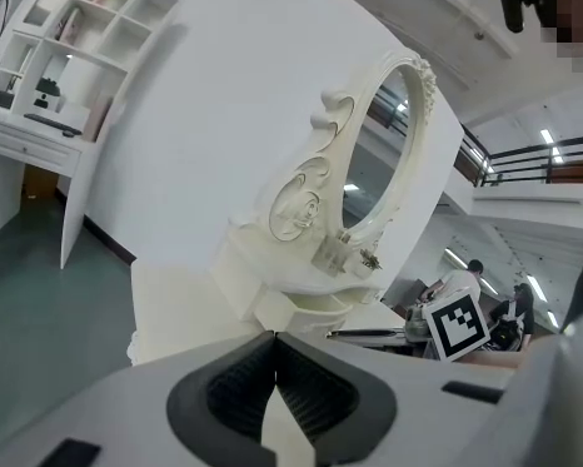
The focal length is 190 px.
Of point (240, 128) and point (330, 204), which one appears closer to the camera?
point (330, 204)

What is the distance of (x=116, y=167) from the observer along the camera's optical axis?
977 mm

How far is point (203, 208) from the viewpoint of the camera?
108.9cm

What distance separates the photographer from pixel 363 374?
0.184 ft

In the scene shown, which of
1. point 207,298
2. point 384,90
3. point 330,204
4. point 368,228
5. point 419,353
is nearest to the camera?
point 419,353

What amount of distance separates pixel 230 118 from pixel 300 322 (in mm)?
1210

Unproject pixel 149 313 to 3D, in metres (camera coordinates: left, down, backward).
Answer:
(0.164, 0.094, -0.173)

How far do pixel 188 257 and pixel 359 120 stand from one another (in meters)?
1.20

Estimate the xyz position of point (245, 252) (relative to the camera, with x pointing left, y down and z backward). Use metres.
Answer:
(0.067, 0.028, -0.272)

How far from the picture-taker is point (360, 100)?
32.6 cm

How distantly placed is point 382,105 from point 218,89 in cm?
330.9

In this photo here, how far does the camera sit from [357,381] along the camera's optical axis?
0.05 metres

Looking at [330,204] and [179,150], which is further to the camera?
[179,150]

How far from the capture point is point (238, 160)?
106.8 centimetres

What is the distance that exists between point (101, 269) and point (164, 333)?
136.0 centimetres

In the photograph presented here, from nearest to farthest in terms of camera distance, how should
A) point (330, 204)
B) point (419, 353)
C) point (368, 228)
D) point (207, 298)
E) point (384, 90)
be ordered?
1. point (419, 353)
2. point (207, 298)
3. point (330, 204)
4. point (368, 228)
5. point (384, 90)

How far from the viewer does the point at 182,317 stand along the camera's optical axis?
0.649 feet

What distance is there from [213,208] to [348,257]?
941 millimetres

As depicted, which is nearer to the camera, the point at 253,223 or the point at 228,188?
the point at 253,223

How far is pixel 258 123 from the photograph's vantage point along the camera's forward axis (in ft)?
3.44

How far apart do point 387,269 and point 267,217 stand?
0.91 metres

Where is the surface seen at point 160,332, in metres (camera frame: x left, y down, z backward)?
(0.140, 0.108, -0.160)

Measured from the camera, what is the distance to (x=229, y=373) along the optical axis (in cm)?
5.9
